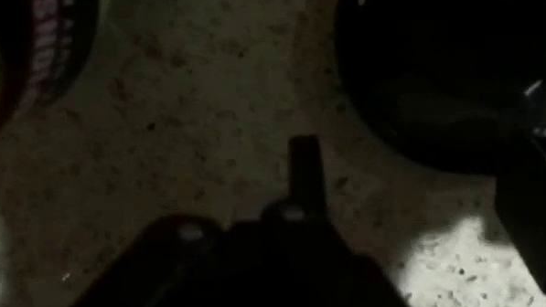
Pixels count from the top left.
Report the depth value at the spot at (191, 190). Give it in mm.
~217 millimetres
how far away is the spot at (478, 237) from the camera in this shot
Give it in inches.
~7.8 inches
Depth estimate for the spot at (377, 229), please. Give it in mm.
~206 millimetres
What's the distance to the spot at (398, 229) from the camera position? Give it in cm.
~20.5 centimetres
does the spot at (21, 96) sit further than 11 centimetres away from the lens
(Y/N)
Y
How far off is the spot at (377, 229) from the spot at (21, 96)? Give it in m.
~0.112 metres
